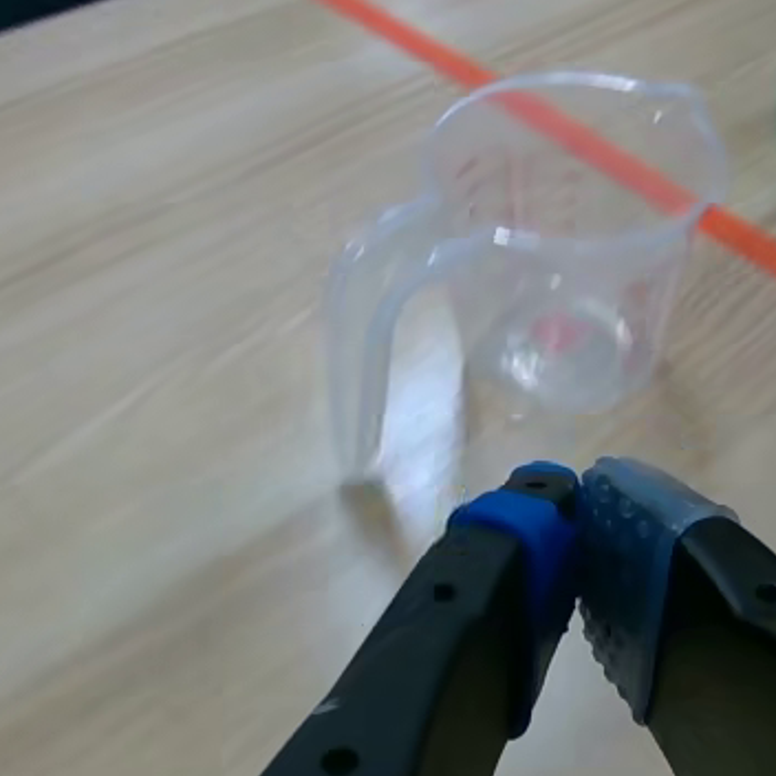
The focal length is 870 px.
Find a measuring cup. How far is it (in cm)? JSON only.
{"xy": [556, 263], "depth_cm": 25.0}
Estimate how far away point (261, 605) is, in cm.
26.3
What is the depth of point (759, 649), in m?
0.085
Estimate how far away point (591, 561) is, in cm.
12.5
